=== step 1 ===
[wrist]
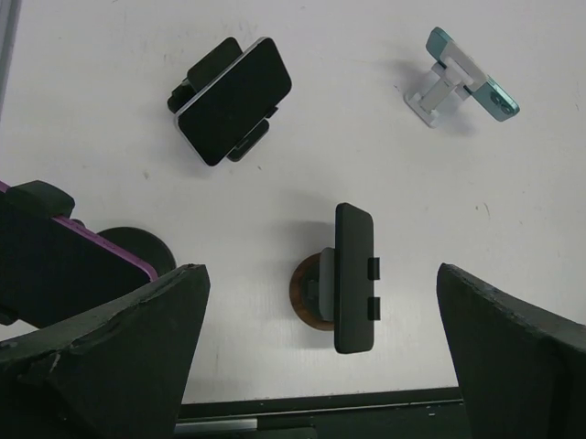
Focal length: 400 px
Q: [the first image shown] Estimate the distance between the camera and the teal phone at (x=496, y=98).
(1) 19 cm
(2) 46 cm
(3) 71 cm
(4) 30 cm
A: (2)
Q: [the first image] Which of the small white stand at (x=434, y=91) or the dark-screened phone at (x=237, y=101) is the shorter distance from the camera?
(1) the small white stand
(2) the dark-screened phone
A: (2)
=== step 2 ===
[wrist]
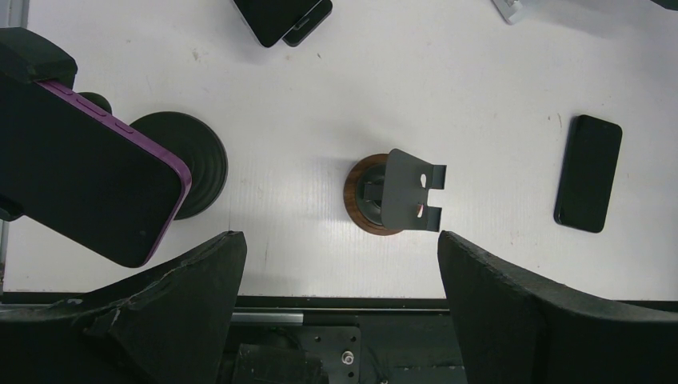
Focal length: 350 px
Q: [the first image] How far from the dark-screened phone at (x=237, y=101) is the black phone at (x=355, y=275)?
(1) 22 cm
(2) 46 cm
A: (1)
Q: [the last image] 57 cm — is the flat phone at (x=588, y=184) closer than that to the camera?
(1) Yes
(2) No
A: (1)
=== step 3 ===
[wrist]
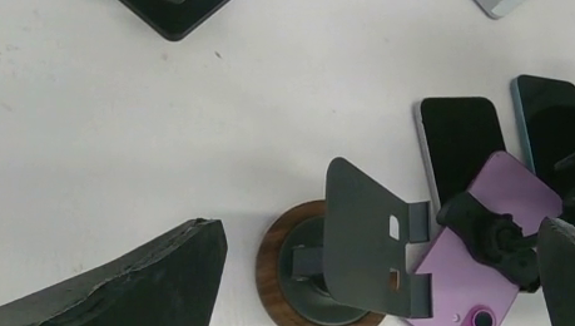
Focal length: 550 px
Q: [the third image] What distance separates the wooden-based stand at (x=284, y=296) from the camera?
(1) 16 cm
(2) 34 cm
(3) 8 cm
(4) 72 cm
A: (2)
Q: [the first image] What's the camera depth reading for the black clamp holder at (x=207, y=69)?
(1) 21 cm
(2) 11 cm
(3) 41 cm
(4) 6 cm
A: (3)
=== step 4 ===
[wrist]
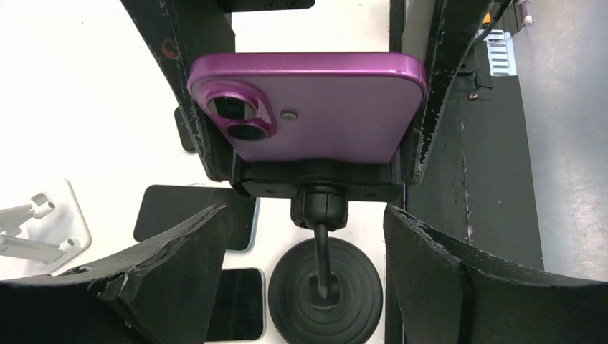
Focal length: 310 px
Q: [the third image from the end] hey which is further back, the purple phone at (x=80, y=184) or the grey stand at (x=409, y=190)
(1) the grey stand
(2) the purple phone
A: (1)
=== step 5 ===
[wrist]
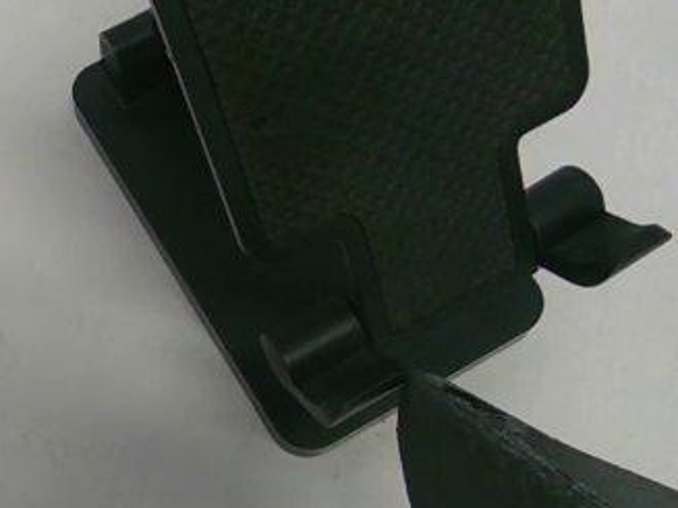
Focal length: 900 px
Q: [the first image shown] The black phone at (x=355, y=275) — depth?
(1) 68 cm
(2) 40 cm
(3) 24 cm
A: (2)
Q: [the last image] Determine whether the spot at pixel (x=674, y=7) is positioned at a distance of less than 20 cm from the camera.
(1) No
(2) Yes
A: (1)
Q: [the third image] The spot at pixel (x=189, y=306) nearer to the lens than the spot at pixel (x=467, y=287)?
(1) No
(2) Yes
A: (2)
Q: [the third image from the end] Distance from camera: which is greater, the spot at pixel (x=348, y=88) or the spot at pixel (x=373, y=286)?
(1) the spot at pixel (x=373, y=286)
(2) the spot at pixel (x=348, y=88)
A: (2)
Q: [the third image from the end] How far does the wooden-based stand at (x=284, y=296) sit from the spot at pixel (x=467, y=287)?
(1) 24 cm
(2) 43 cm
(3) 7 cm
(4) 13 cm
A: (4)
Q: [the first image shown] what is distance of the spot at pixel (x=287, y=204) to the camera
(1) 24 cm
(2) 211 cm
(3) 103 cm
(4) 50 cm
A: (4)
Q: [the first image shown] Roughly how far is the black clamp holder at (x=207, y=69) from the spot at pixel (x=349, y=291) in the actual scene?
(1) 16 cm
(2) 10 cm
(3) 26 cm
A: (3)
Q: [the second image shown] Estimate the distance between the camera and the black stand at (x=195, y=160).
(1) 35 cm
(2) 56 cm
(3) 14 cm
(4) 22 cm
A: (1)
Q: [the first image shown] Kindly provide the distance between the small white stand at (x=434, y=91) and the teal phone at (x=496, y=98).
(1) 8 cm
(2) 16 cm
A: (1)
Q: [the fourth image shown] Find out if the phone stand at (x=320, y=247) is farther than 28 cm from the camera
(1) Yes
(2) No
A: (2)
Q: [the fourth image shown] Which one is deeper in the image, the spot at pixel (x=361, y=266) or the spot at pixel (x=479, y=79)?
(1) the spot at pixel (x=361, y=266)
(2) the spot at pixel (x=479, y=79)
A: (2)
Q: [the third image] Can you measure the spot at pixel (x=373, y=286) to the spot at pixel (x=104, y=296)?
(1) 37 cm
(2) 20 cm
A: (2)
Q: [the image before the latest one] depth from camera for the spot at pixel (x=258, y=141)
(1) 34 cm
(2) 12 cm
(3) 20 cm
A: (2)
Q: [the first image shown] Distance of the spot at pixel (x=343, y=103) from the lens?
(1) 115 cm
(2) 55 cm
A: (2)
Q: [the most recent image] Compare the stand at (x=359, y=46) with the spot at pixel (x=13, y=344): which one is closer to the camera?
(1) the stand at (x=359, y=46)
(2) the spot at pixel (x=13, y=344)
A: (1)
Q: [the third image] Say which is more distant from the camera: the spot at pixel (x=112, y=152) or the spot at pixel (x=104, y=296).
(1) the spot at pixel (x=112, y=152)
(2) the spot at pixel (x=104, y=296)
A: (1)
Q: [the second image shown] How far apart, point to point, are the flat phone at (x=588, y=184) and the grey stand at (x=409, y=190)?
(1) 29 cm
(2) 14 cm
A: (1)
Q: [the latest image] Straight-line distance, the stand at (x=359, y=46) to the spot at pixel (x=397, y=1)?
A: 1 cm
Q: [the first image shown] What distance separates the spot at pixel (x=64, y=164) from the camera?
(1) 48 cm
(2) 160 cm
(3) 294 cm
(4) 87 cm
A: (1)
